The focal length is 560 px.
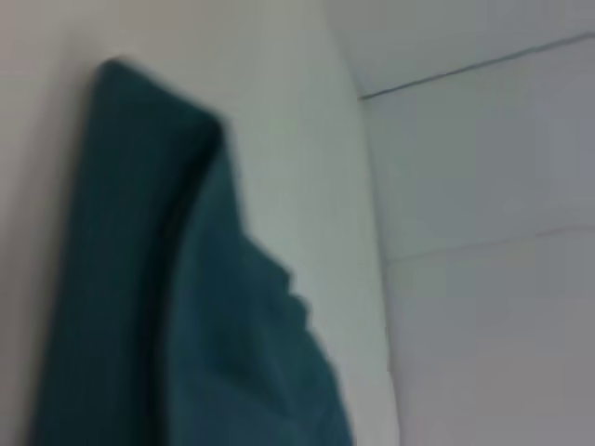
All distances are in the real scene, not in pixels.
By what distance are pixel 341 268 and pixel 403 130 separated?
50.4 centimetres

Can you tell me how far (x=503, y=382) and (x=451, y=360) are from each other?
7.9 centimetres

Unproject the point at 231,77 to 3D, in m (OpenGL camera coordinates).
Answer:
(-0.050, 0.123, -0.468)

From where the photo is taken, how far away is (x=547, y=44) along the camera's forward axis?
42.19 inches

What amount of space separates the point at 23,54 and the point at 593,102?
1008mm

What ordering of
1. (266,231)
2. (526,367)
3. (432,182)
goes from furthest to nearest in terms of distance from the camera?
1. (432,182)
2. (526,367)
3. (266,231)

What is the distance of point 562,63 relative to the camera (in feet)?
3.49

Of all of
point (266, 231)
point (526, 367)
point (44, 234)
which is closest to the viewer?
point (44, 234)

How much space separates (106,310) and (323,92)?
63.6 cm

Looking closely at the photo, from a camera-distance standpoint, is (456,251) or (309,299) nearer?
(309,299)

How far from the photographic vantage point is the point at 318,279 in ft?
1.96

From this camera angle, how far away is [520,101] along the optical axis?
1056 millimetres

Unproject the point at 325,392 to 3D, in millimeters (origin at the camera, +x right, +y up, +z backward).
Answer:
(24, -116, -397)

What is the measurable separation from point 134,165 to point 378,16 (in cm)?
86.1

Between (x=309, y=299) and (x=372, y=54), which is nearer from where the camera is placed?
(x=309, y=299)

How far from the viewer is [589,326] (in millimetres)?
825

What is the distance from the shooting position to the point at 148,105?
0.28 m

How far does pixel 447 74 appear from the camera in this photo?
113.5 cm

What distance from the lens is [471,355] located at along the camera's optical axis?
2.839 feet

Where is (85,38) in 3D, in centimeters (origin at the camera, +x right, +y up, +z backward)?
(-10.2, 9.4, -28.4)

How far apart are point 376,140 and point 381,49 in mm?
172

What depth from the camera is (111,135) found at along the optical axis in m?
0.26

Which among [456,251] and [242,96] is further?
[456,251]
